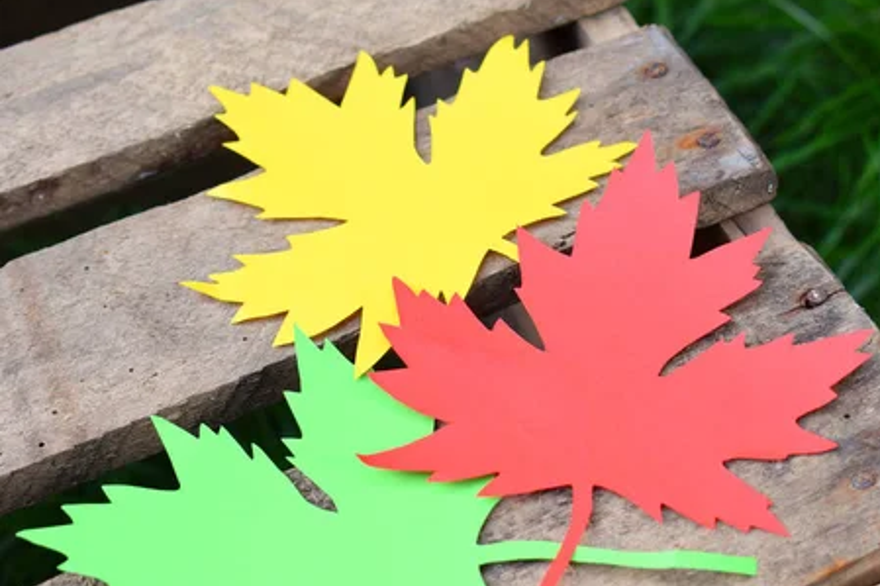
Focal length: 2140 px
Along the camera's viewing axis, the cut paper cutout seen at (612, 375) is 0.693 m out.
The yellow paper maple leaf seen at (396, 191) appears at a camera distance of 0.748 m.
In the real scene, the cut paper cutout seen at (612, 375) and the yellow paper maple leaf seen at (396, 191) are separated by 0.112 m, point to point.
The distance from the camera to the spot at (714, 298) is 0.708 m.
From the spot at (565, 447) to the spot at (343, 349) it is 0.090 m.
